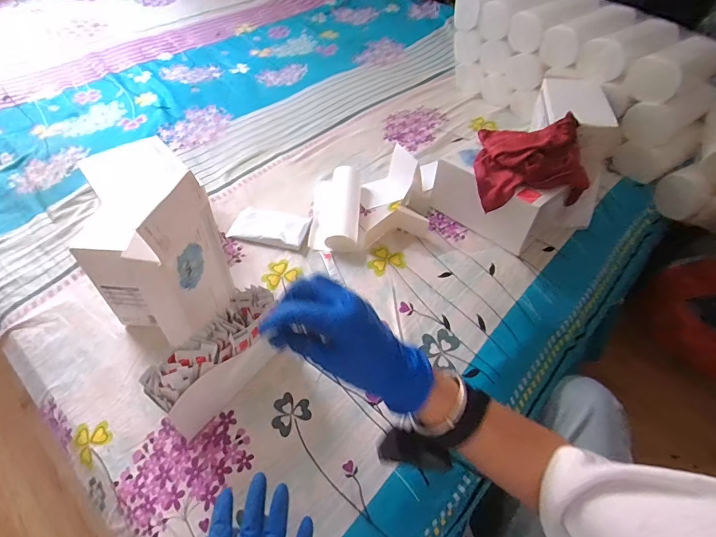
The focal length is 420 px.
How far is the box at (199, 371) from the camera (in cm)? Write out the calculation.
Edges: (148, 397), (271, 292)
Physical size ≈ 18.9 cm
Apparent size = sqrt((271 - 148)^2 + (397 - 292)^2) = 162 px
Distance = focal length * physical size / apparent size = 420 * 18.9 / 162 = 49.0 cm
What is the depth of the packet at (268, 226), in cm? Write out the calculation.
Edges: (233, 221), (307, 235)
Physical size ≈ 12.9 cm
Apparent size = sqrt((307 - 233)^2 + (235 - 221)^2) = 75 px
Distance = focal length * physical size / apparent size = 420 * 12.9 / 75 = 72.2 cm
